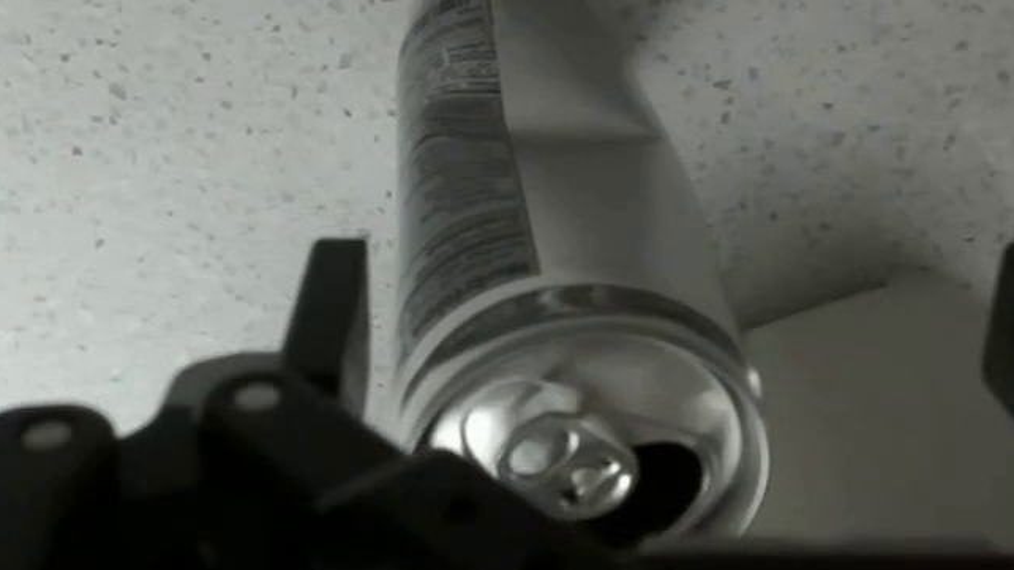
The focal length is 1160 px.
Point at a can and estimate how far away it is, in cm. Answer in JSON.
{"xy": [572, 371], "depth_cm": 16.6}
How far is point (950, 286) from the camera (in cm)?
33.1
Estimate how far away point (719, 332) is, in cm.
17.2
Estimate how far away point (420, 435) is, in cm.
17.0
